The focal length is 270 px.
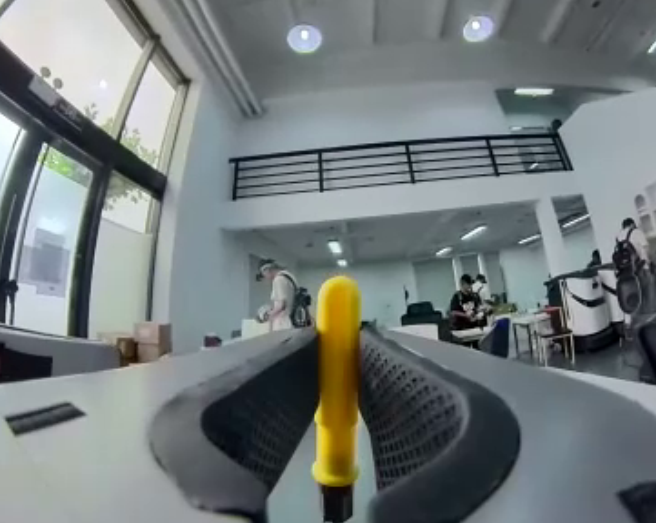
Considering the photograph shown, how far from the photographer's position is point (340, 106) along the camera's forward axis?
429.3 cm

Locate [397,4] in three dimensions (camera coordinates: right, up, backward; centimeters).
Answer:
(117.8, 439.6, -336.8)

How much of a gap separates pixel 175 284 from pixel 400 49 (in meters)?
5.48

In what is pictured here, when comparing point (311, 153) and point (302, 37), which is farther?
point (311, 153)

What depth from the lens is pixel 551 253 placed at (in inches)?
136.98

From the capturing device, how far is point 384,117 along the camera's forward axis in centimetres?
417.6

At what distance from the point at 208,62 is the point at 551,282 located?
19.209 feet

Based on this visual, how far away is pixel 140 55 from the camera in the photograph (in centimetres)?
249.4

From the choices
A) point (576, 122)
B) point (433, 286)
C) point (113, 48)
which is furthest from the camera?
point (433, 286)

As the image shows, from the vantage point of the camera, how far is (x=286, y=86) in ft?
14.56

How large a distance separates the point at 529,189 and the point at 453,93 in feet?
7.23

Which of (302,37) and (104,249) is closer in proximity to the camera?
(104,249)

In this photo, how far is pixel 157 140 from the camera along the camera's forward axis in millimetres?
3109

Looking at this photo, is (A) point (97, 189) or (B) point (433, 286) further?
(B) point (433, 286)

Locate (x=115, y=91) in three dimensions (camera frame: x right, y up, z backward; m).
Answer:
(-2.471, 1.769, -2.305)

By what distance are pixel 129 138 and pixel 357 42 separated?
427.0 cm

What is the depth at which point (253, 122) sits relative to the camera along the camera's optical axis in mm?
4500

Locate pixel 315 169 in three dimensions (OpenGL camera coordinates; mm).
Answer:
(-216, 1463, -4244)

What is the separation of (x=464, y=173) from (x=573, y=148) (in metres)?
2.04

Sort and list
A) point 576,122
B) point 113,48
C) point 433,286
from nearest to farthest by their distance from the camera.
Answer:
1. point 113,48
2. point 576,122
3. point 433,286

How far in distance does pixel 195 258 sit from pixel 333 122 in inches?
121.36

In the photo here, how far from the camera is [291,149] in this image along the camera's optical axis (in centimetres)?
433.3

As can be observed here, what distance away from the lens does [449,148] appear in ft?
13.11
